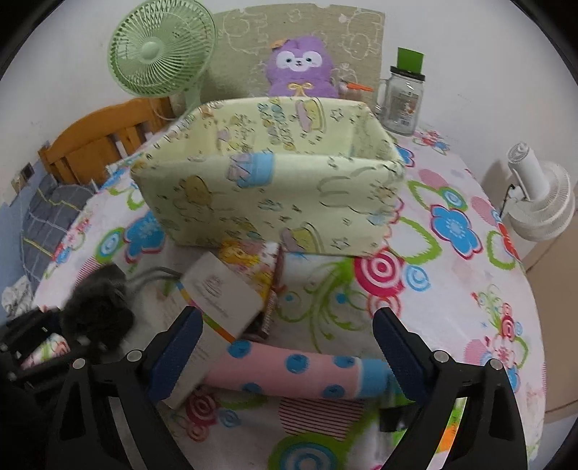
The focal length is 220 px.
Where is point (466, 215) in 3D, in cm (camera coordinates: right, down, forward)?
(24.3, -4.4, 22.9)

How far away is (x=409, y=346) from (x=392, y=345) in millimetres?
13

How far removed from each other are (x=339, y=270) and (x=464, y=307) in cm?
13.2

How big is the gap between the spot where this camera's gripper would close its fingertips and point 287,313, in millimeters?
40

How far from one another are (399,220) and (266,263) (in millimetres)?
156

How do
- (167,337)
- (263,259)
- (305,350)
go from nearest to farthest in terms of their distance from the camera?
(167,337)
(305,350)
(263,259)

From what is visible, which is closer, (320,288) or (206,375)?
(206,375)

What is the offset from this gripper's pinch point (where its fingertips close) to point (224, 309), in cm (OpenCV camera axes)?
(-4.2, 0.4, 0.9)

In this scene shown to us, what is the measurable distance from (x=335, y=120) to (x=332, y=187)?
0.492ft

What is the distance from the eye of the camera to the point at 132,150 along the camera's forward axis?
580 millimetres

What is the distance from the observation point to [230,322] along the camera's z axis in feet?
0.450

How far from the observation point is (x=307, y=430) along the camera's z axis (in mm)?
111

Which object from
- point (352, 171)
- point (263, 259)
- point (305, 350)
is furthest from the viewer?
point (263, 259)

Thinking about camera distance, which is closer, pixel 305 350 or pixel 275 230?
pixel 305 350

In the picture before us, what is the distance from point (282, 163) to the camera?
0.399 ft

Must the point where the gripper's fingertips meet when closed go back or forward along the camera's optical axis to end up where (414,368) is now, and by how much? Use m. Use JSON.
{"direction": "back", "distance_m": 0.065}

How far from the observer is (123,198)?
281 millimetres

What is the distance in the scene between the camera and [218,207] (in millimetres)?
150

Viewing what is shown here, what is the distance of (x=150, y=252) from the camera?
209 millimetres

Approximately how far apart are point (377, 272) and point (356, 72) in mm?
491

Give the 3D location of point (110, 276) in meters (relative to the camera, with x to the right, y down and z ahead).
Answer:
(-0.136, 0.022, 0.130)

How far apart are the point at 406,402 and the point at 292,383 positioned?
0.074 metres

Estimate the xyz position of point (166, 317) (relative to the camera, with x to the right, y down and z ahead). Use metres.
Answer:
(-0.087, 0.051, 0.138)

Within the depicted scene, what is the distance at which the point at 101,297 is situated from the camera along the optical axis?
110mm

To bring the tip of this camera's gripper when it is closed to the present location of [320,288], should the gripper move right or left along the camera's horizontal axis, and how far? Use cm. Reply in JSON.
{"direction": "right", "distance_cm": 2.6}

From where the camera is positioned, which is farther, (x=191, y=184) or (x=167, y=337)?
(x=191, y=184)

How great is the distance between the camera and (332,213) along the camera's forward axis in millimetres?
151
